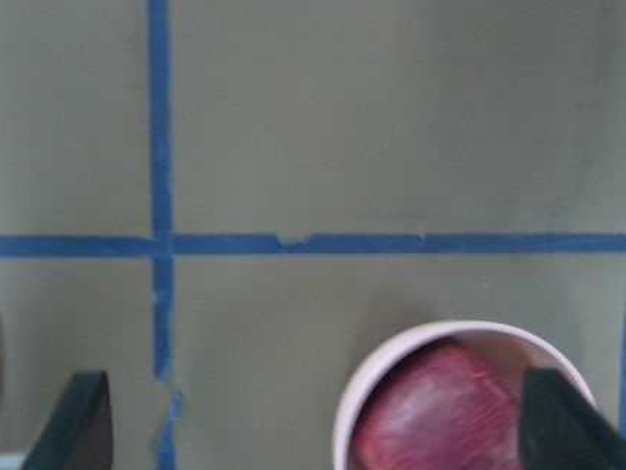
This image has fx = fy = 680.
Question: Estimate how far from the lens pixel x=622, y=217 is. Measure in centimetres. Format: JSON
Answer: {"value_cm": 38.0}

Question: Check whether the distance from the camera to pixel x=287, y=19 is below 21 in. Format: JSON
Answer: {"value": true}

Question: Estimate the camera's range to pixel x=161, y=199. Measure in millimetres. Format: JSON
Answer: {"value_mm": 323}

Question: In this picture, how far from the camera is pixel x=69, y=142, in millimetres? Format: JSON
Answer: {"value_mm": 308}

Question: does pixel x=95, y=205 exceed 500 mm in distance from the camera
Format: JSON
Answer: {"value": false}

